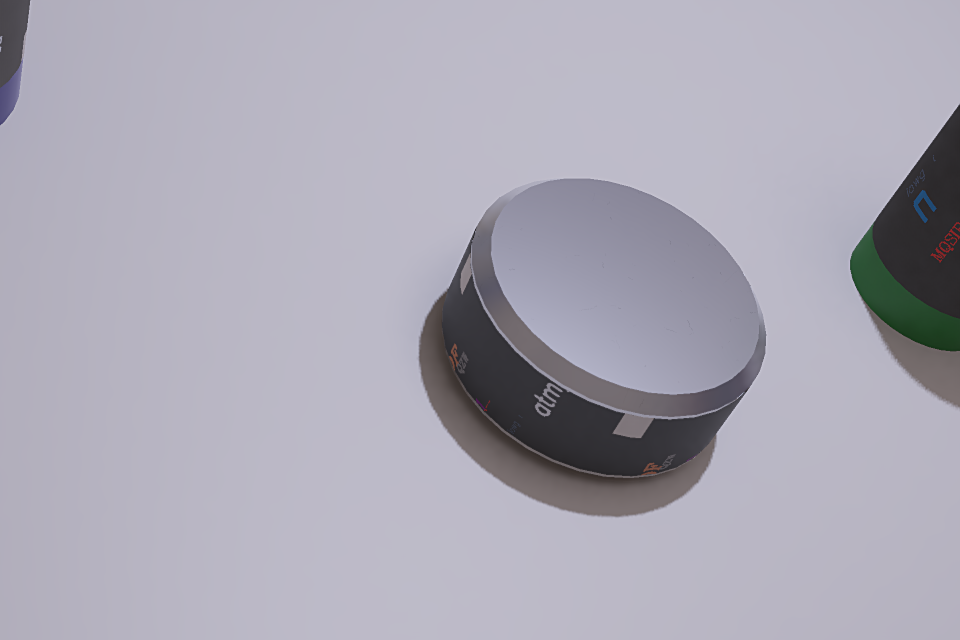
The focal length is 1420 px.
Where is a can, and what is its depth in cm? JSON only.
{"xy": [601, 327], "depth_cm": 36.3}
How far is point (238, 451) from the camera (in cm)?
34.6
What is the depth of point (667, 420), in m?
0.357
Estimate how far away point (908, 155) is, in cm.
53.0
